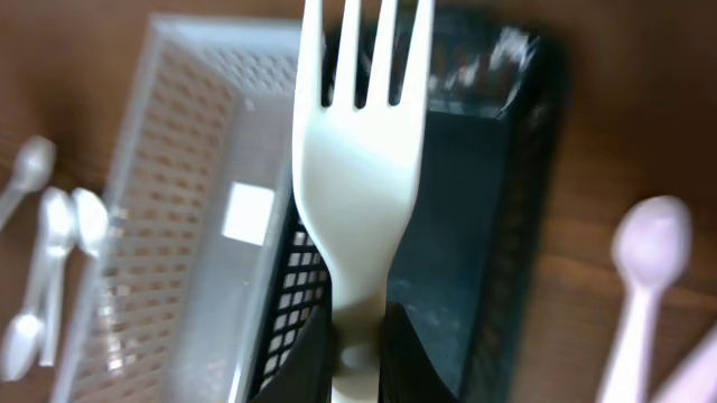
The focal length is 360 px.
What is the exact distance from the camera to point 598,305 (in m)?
0.224

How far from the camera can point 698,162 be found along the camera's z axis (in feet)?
0.717

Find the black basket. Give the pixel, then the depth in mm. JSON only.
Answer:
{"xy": [494, 200], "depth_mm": 243}

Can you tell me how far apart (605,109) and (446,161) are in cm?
10.7

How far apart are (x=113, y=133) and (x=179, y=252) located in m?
0.155

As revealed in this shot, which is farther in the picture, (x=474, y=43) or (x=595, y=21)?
(x=595, y=21)

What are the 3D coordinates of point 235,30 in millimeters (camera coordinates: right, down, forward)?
(-72, -102, 219)

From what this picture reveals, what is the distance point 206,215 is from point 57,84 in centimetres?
24.3

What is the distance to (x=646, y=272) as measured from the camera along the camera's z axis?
0.711 ft

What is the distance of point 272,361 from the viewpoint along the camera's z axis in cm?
20.8

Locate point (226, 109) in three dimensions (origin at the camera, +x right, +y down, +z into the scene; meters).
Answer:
(-0.106, -0.075, 0.298)

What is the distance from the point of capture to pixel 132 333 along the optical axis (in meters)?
0.263

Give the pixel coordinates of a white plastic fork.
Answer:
(359,167)

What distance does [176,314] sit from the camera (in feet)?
0.977

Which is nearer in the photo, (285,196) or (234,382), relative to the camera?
(285,196)

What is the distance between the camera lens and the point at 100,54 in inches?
14.46

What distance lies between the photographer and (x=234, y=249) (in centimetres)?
29.7

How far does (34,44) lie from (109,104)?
140 millimetres
